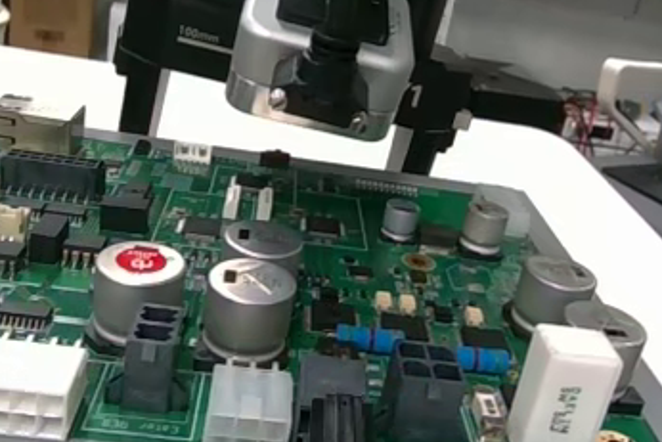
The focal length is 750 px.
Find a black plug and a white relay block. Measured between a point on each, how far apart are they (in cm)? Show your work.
Black plug: pixel (328, 427), depth ≈ 12.1 cm
White relay block: pixel (557, 393), depth ≈ 12.7 cm
Gap across the image ≈ 3.9 cm
Depth gap = 12.7 - 12.1 = 0.6 cm
Distance = sqrt(gap across the image^2 + depth gap^2) = sqrt(3.9^2 + 0.6^2) = 3.9 cm
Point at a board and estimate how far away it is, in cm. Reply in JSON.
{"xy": [77, 330], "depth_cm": 15.7}
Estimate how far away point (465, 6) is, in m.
2.87
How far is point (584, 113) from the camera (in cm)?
280.8
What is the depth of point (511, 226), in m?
0.24
